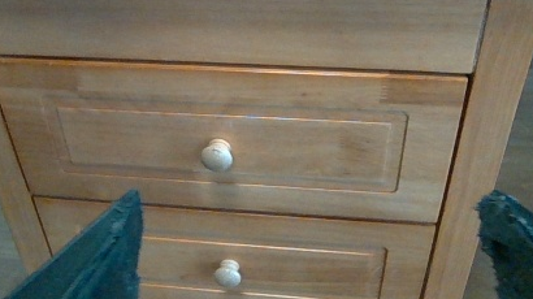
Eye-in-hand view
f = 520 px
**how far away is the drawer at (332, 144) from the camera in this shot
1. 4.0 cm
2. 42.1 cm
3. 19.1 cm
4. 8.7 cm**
2

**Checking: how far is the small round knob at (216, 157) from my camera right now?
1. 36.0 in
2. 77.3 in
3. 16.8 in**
3

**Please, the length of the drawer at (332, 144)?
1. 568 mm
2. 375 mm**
2

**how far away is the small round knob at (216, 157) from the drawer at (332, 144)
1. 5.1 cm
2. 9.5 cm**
2

